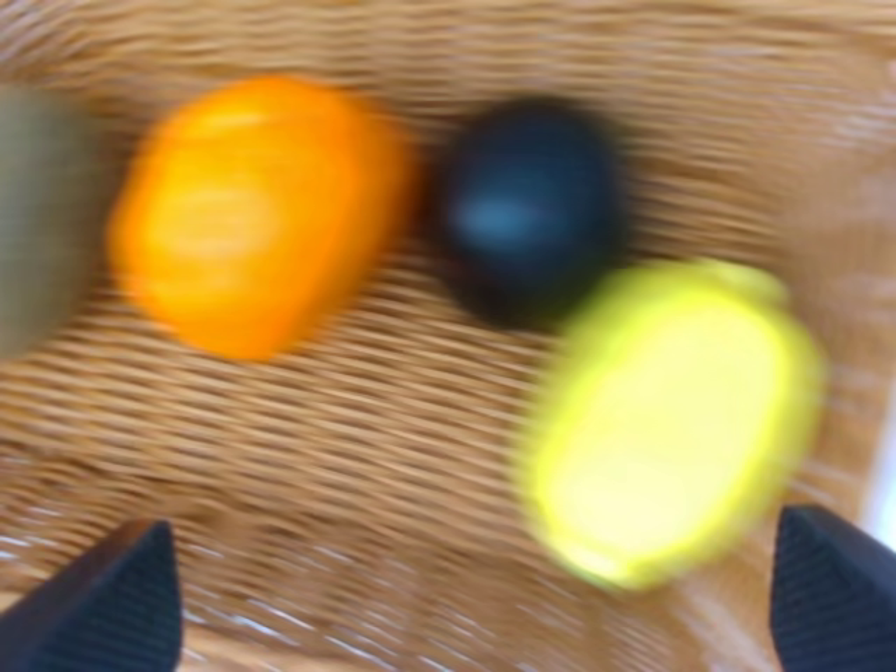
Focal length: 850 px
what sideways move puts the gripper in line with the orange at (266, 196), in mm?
left by 45

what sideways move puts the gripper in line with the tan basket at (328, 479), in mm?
left by 39

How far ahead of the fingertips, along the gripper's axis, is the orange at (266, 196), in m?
0.11

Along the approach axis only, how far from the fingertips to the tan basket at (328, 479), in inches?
6

